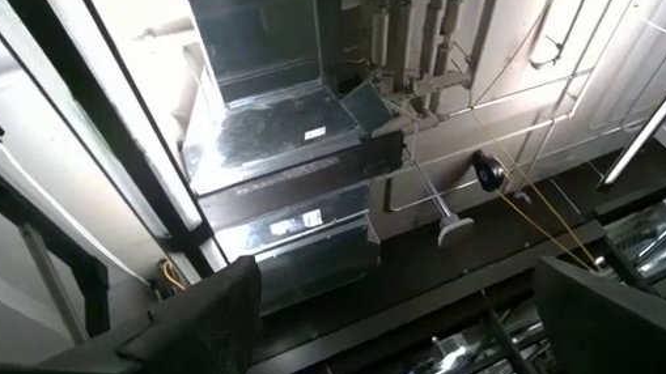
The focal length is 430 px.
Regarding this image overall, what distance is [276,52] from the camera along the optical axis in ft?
5.230

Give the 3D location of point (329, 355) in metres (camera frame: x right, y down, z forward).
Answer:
(-0.026, 1.326, 3.304)

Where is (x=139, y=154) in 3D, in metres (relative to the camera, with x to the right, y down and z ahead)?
(-0.569, -0.094, 1.294)

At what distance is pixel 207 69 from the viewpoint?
1.573m

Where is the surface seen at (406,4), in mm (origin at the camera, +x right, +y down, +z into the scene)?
(362, -893, 2070)

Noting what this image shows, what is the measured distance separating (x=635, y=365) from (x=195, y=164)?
209.8 cm

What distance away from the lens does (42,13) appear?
0.922 m

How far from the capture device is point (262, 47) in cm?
155.8

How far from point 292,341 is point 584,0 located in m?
3.162

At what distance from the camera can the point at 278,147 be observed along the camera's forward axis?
210.2cm

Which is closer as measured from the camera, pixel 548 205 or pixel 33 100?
pixel 33 100

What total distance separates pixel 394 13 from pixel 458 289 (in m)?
2.310

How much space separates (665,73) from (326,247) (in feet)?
10.578

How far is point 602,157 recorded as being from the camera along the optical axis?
4169mm

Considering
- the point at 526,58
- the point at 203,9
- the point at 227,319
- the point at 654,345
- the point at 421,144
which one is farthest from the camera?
the point at 421,144

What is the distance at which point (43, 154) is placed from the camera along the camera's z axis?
225.9cm

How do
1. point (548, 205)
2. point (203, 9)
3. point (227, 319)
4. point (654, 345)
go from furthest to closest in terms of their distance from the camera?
point (548, 205), point (203, 9), point (227, 319), point (654, 345)

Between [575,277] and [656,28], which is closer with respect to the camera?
[575,277]

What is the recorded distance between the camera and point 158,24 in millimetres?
1840

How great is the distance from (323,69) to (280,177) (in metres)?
0.834

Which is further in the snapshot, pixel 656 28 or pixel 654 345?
pixel 656 28

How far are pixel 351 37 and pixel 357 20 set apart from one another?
9.0 cm

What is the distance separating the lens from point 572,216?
3846mm
